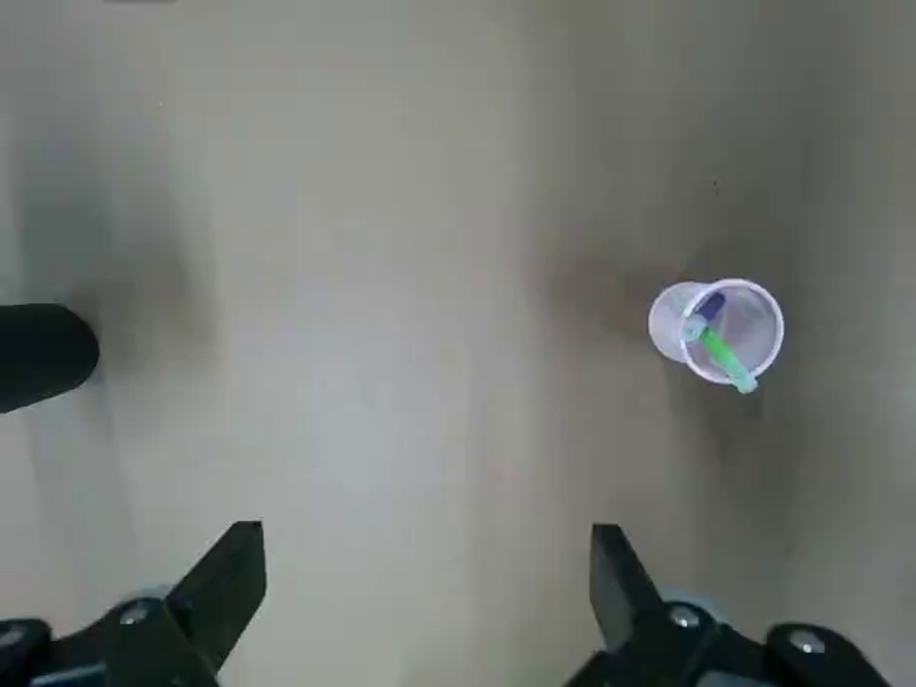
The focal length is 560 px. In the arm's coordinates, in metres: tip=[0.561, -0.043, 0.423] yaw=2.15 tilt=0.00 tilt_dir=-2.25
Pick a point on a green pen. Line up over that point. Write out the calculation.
Green pen: pixel (724, 358)
Where the gripper would land: (459, 349)
Error right in the image: about 0.230 m
Error up in the image: about 0.003 m
Image right, in the arm's axes = (cos(yaw), sin(yaw)) = (cos(2.15), sin(2.15)) = (-0.547, 0.837)
Image up, in the arm's axes = (-sin(yaw), cos(yaw)) = (-0.837, -0.547)
Move = error right * image right + error up * image up = 0.230 * (-0.547, 0.837) + 0.003 * (-0.837, -0.547) = (-0.128, 0.191) m
New position = tip + move = (0.561, -0.043) + (-0.128, 0.191) = (0.433, 0.148) m
Distance to move = sqrt((-0.128)^2 + 0.191^2) = 0.230 m
Lined up to begin with (within 0.02 m)? 0.230 >= 0.02, so no
